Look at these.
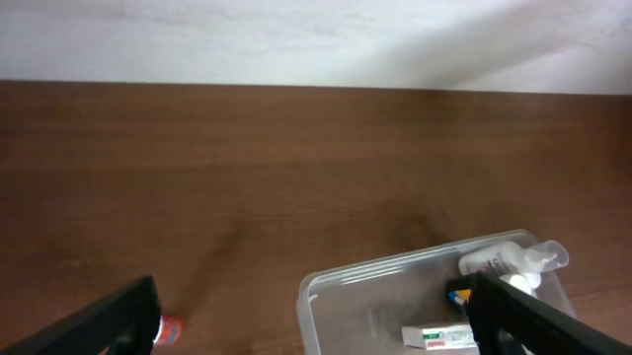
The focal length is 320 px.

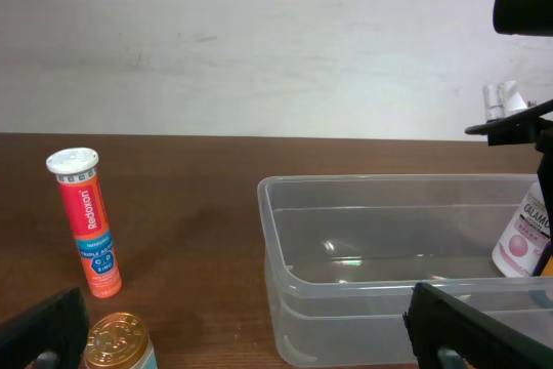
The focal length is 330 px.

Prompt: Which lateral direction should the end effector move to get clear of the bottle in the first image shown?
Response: Left

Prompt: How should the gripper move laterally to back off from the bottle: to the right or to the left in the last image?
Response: Left

